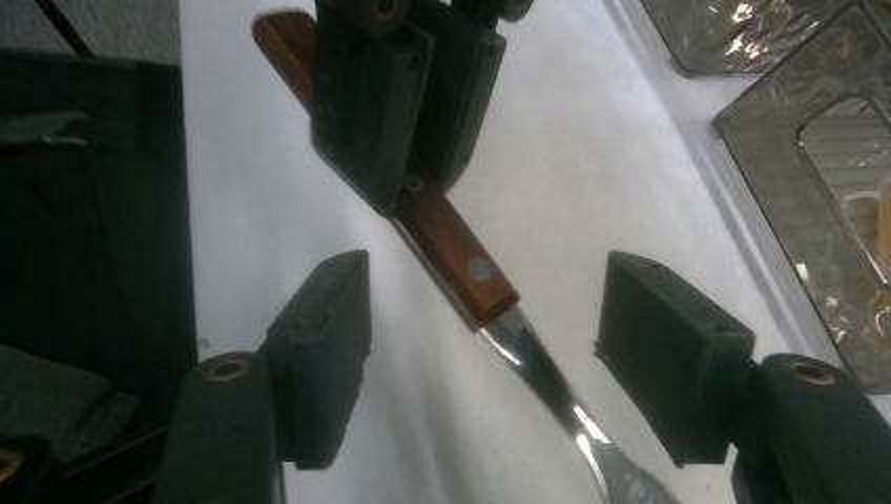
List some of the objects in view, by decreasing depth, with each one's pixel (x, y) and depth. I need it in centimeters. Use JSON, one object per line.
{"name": "clear plastic container", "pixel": [702, 36], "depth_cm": 23.9}
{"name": "clear plastic container", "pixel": [810, 139], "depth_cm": 20.0}

